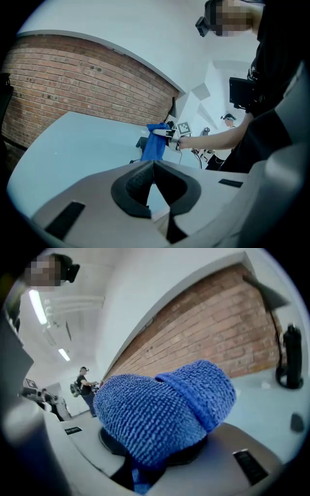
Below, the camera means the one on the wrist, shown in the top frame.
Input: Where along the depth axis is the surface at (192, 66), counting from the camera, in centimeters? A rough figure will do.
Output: Around 84 cm
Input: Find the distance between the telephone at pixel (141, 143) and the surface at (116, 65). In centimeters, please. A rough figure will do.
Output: Around 74 cm
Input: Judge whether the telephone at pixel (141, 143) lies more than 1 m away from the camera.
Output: No
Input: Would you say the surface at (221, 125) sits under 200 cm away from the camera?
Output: No
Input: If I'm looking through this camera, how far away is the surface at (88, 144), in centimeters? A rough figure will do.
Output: Around 30 cm
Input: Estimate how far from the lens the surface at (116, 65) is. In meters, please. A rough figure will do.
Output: Around 0.54 m
